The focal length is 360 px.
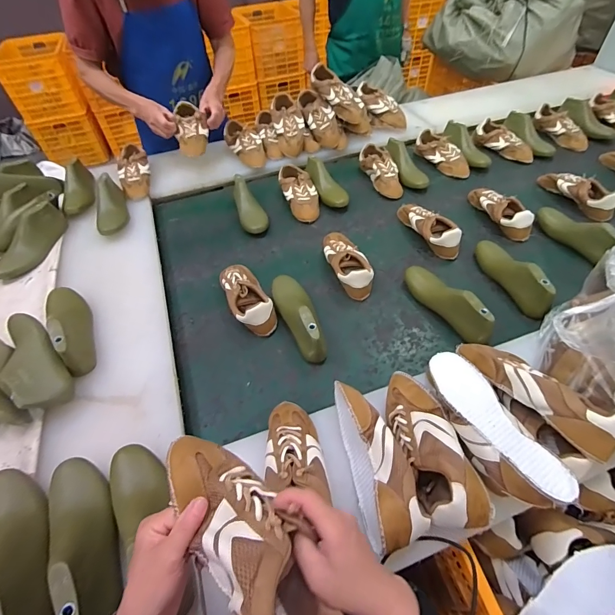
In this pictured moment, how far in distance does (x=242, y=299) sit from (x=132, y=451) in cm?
35.7

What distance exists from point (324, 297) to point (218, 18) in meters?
0.992

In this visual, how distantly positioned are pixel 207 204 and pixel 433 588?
114.9cm

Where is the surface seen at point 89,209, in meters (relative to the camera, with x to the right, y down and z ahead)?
(-0.624, -0.280, 1.018)

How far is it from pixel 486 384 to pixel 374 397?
176mm

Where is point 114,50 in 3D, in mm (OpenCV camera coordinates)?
(-580, -771, 1068)

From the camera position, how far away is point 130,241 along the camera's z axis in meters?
0.919

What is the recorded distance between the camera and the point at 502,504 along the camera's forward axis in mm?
537

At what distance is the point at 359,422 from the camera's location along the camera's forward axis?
1.692 ft

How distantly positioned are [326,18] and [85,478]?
6.701 ft

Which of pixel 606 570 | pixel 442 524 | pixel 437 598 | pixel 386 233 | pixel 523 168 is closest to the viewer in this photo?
pixel 442 524

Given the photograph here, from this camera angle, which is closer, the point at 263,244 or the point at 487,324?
the point at 487,324

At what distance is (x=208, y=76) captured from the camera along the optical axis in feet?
4.016

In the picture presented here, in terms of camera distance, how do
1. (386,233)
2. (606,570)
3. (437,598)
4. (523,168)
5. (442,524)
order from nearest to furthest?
1. (442,524)
2. (606,570)
3. (437,598)
4. (386,233)
5. (523,168)

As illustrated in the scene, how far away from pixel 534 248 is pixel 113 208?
112.4 centimetres

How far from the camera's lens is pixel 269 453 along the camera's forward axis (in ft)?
1.729

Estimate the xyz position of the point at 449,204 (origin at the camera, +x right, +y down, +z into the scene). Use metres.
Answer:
(0.421, -0.305, 1.053)

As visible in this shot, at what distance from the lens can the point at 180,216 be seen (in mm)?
1071

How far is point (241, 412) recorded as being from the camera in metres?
0.663

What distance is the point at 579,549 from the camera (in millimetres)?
587

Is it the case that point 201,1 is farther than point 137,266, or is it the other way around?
point 201,1

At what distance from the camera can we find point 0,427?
0.616 meters

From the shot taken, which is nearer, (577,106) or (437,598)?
(437,598)
